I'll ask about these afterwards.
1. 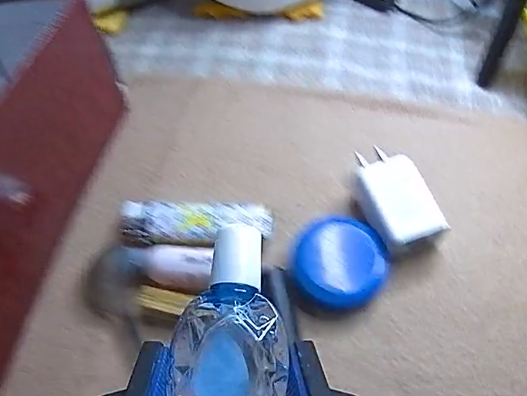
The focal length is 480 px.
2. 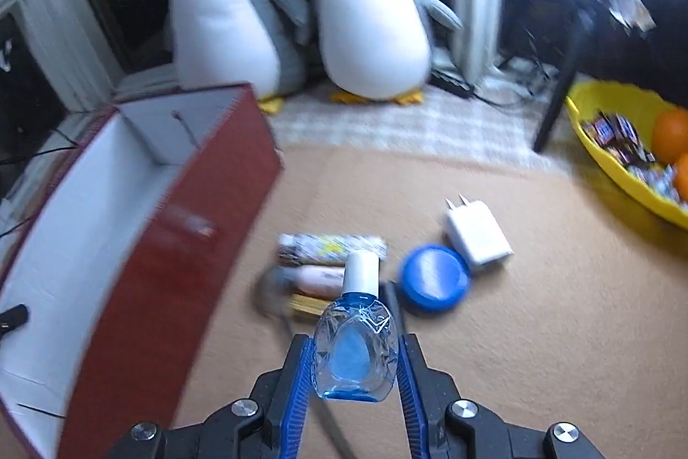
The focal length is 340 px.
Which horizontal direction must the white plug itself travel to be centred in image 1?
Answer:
Left
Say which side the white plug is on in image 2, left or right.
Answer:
Right
